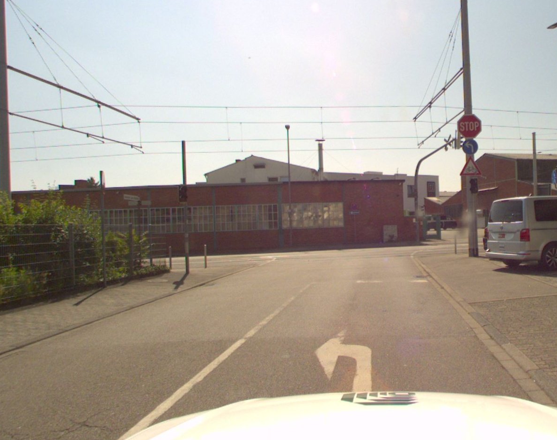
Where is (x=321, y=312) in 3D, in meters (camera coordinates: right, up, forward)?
(0.79, -1.57, 7.82)

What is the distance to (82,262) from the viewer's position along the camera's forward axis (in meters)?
12.6

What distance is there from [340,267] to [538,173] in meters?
38.2

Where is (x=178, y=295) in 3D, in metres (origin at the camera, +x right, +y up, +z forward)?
(-2.25, -1.77, 11.57)

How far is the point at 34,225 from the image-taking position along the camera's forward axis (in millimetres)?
12178

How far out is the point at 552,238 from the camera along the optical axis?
10.4 meters

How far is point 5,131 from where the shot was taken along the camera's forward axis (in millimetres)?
17153

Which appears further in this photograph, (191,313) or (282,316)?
(191,313)

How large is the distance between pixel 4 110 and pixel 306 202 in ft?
73.6

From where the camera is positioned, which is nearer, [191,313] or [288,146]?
[191,313]

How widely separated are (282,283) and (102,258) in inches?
204

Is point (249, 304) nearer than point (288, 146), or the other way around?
point (249, 304)

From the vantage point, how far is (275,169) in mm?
52984

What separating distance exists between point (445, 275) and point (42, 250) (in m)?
10.0

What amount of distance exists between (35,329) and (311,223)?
2909cm

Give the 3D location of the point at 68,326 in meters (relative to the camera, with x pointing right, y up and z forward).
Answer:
(-3.35, -1.75, 8.43)

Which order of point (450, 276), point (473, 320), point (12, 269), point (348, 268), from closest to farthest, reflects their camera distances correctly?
point (473, 320)
point (12, 269)
point (450, 276)
point (348, 268)

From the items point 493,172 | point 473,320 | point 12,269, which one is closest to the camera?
point 473,320

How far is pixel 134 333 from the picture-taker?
733 cm

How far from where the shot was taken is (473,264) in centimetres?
1330

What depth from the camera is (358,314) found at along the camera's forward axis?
748 cm

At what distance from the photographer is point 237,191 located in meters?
37.1

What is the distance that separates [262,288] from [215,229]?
26062 millimetres
